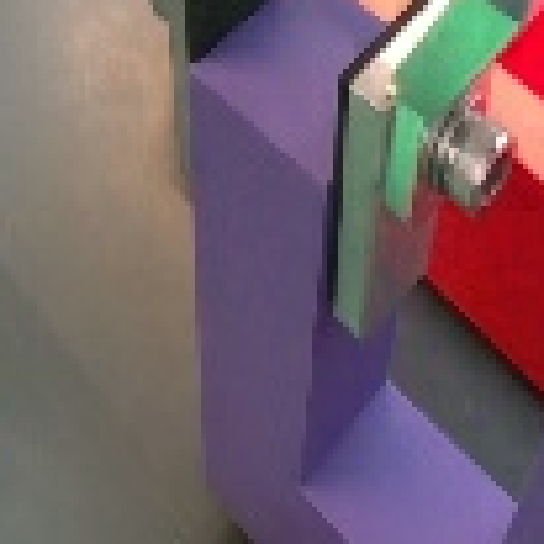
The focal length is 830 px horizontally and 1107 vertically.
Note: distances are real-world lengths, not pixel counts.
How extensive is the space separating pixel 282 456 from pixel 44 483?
0.241 ft

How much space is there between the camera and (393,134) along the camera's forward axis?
0.386 feet

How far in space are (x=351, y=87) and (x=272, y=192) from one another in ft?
0.088

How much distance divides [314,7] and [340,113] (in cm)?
3.4

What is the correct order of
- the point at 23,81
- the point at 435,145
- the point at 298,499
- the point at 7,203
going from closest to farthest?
the point at 435,145, the point at 298,499, the point at 7,203, the point at 23,81

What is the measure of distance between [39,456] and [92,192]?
0.240 ft

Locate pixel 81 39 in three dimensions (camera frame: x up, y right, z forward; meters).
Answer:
(0.062, -0.068, 0.301)

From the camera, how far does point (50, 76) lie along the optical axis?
291 mm

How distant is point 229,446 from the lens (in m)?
0.196

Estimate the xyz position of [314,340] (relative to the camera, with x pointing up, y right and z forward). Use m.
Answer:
(-0.010, 0.008, 0.154)

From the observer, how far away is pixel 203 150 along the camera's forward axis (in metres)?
0.150

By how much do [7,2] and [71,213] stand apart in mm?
83

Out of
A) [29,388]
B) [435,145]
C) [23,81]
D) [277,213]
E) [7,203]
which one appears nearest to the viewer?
[435,145]

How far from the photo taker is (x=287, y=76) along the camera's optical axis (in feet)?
0.465

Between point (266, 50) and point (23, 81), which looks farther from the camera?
point (23, 81)

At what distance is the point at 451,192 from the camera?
12.2 centimetres

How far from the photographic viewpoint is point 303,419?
16.9 cm

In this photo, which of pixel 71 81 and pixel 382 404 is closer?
pixel 382 404

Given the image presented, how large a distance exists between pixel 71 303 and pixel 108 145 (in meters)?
0.050

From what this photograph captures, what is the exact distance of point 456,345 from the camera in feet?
0.807

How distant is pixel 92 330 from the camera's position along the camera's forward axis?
0.791 ft

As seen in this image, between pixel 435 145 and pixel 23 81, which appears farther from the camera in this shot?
pixel 23 81

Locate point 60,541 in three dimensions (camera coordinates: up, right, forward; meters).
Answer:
(-0.053, -0.055, 0.209)
